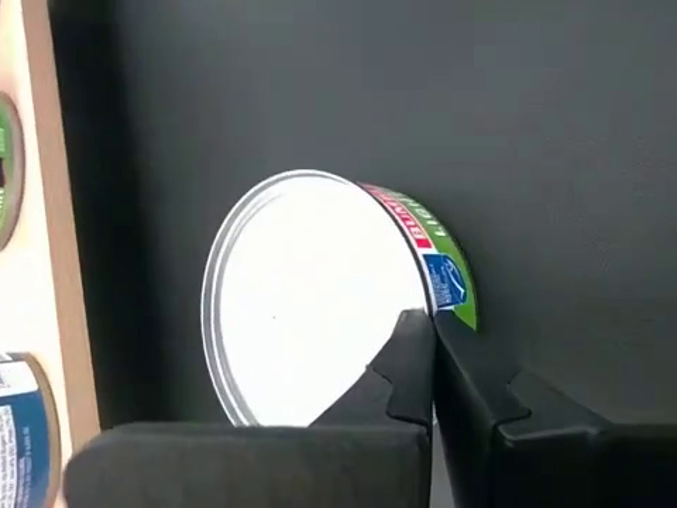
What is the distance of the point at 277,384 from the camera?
13.9cm

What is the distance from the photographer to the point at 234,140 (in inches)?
7.92

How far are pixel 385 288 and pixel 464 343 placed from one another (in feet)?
0.119

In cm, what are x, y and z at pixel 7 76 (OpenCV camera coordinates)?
(-16.7, -9.0, 25.0)

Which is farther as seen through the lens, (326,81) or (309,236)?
(326,81)

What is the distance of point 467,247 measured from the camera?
0.431 feet

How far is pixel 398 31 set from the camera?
0.487ft

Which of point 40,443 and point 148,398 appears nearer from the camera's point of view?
point 40,443

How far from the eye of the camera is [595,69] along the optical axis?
11.0cm

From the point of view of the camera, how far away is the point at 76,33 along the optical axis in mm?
299

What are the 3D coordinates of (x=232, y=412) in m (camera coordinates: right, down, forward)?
(-0.033, 0.050, 0.148)

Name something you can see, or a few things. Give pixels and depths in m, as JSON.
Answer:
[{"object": "black worktop", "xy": [610, 168], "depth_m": 0.107}, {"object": "white-topped tin", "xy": [313, 305], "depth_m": 0.131}]

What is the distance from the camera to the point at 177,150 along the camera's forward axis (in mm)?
228

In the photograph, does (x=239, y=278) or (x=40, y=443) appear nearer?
(x=239, y=278)

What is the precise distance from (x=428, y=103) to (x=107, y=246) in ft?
0.682

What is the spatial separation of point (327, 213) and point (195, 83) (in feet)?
0.429

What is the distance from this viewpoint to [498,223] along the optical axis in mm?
125

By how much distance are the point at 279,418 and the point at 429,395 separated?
8.3 cm
